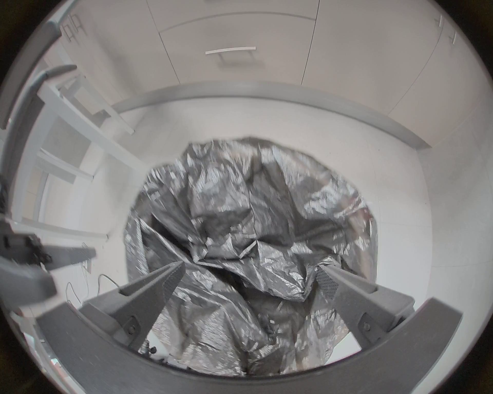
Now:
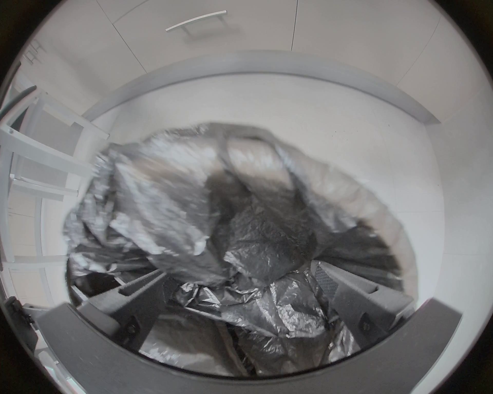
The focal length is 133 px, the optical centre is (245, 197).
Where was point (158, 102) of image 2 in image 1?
[184, 110]
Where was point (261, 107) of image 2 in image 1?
[271, 127]
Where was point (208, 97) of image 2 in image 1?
[229, 114]
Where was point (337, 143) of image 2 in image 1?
[330, 160]
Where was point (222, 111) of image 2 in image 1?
[240, 127]
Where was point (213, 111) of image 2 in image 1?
[233, 126]
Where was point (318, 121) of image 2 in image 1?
[316, 142]
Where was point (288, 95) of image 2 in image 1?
[294, 120]
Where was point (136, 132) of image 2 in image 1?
[163, 133]
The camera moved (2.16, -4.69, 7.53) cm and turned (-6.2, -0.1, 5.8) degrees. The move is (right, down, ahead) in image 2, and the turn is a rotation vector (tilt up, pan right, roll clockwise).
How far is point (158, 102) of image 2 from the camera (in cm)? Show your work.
Same point in image 1: (184, 110)
Lens distortion: too large to triangulate
Depth ≈ 38.0 cm
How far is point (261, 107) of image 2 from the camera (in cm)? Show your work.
Same point in image 1: (271, 127)
Lens distortion: too large to triangulate
Depth ≈ 32.9 cm
